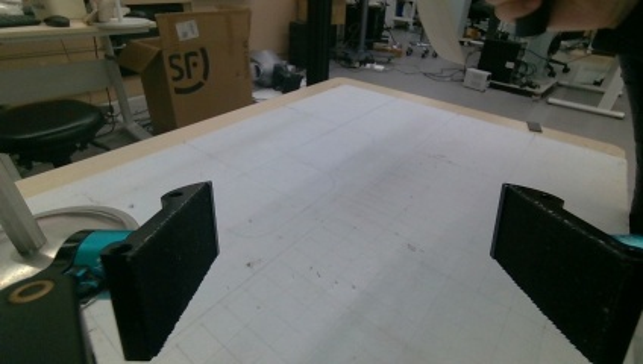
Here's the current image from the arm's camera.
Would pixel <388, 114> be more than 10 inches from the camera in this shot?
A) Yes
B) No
A
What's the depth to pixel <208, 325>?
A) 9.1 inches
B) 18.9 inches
A
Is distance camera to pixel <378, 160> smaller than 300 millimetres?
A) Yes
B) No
B
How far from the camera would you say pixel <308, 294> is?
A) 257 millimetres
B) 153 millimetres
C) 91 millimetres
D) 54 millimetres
A
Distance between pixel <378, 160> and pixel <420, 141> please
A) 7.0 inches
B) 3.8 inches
B
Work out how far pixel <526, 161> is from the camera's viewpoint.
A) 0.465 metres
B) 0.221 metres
A
